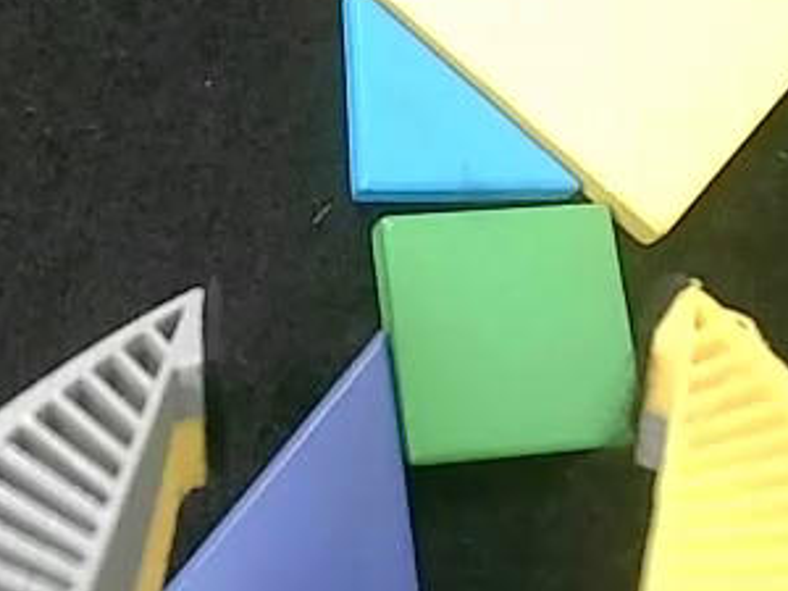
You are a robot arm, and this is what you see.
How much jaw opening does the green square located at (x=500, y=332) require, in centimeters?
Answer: 3.5 cm
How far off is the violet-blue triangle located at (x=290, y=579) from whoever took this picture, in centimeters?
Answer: 15.7 cm
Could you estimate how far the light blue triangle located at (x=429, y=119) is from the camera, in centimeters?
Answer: 18.3 cm
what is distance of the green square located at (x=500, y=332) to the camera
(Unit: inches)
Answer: 6.8 in
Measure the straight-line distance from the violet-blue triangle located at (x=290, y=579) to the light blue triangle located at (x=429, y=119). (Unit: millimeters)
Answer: 69 mm
